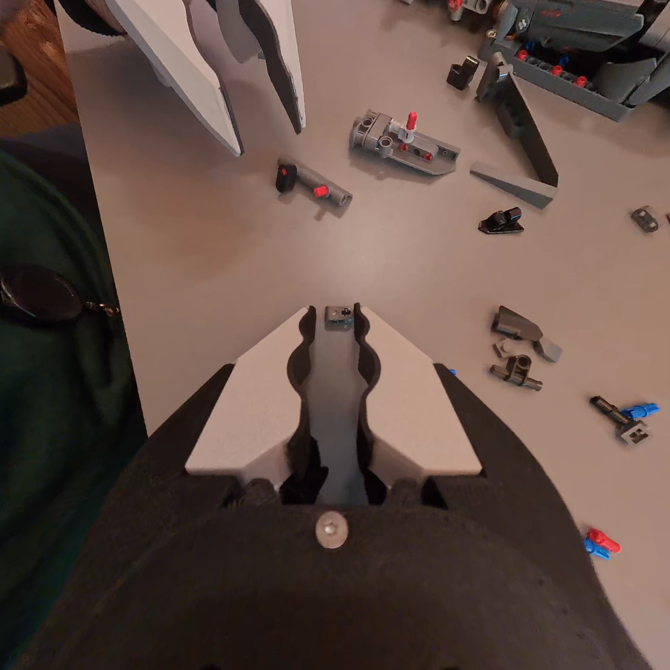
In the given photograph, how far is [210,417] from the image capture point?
74 millimetres

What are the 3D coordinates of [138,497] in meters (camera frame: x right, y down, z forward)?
(-0.040, 0.033, 0.057)

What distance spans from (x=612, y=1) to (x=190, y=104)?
0.217m

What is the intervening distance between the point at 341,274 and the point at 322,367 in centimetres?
5.4

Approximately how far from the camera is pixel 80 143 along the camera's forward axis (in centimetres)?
27.1

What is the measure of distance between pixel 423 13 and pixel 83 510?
38.7cm

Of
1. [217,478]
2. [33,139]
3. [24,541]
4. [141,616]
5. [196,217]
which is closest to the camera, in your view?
[141,616]

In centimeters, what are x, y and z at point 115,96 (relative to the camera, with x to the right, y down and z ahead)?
(-15.4, -16.8, 19.8)

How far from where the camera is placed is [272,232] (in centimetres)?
17.0

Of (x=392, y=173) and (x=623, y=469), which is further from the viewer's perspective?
(x=392, y=173)

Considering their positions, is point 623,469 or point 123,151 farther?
point 123,151

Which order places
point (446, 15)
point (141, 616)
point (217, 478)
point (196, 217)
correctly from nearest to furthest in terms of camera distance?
point (141, 616) → point (217, 478) → point (196, 217) → point (446, 15)

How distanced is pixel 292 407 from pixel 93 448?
139 mm

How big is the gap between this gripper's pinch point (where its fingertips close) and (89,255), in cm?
16.0

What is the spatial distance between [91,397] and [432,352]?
18.0cm

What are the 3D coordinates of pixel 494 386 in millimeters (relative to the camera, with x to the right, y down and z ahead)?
(82, 26, 144)

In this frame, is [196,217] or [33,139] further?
[33,139]

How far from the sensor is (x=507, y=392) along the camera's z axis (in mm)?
144

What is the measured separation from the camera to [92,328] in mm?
155

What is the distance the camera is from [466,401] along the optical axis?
80mm

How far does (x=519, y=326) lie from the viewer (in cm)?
14.3

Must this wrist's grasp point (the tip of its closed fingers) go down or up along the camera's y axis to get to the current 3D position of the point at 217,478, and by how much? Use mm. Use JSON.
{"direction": "down", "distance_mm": 46}

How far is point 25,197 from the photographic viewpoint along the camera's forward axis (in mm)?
158

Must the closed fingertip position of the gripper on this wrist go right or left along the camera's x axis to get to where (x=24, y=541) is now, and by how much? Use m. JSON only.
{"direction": "left", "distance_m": 0.135}

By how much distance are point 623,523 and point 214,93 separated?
26.5 centimetres

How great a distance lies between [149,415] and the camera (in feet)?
0.482

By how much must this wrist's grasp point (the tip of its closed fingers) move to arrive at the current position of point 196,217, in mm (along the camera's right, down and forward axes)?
(-86, -57, 21)
